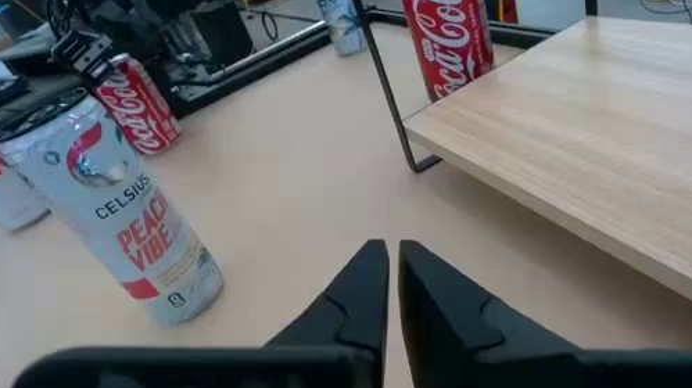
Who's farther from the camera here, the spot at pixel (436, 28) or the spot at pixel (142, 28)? Of the spot at pixel (436, 28) and the spot at pixel (142, 28), the one farther from the camera is the spot at pixel (142, 28).
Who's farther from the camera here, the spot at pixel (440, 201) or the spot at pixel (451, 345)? Of the spot at pixel (440, 201) and the spot at pixel (451, 345), the one farther from the camera is the spot at pixel (440, 201).
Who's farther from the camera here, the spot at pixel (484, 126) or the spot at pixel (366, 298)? Of the spot at pixel (484, 126) and the spot at pixel (366, 298), the one farther from the camera is the spot at pixel (484, 126).
